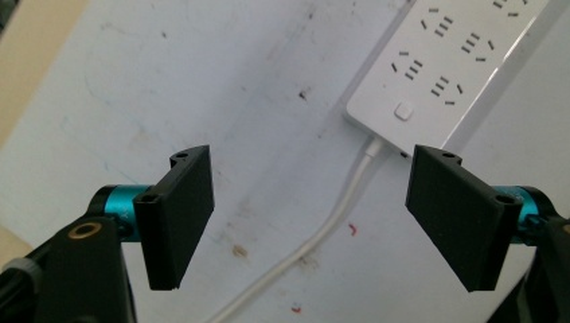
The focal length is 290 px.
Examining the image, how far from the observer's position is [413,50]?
0.241m

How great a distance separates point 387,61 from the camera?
243 millimetres

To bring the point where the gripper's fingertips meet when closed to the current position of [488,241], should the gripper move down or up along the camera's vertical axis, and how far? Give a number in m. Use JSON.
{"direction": "down", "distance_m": 0.018}

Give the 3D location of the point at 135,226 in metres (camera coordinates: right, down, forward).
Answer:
(-0.040, 0.017, 0.077)

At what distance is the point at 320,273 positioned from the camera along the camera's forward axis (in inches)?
11.06

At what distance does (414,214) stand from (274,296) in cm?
20.8

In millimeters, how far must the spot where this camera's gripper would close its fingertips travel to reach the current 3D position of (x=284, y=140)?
173

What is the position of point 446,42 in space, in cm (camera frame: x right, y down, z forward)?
(13.3, -9.8, 23.7)

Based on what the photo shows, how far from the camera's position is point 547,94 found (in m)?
0.255

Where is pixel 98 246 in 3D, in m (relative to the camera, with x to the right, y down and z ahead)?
(-0.039, 0.018, 0.060)

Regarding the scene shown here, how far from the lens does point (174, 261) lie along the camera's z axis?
77 mm

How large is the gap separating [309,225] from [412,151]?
114mm

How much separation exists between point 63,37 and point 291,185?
29.0cm

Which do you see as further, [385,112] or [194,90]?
[194,90]

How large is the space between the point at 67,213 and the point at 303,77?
0.287 m

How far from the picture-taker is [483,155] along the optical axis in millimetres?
262

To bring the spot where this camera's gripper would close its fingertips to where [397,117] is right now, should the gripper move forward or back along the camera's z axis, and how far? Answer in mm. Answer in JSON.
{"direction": "forward", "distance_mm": 131}

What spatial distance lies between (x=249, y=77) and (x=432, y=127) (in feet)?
0.563

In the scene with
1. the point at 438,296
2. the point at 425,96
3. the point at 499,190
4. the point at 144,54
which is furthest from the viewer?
the point at 144,54

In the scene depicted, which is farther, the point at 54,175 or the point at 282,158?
the point at 54,175

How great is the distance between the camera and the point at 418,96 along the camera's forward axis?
0.789 ft

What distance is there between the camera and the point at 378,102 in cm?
24.4

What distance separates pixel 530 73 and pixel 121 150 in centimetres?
39.6

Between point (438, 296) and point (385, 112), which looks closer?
point (385, 112)

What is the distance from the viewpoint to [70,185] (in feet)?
1.018

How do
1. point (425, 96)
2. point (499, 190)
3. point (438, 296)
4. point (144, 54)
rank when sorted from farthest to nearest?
point (144, 54)
point (438, 296)
point (425, 96)
point (499, 190)

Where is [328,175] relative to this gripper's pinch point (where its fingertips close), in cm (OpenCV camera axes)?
(3.1, 1.1, 16.7)
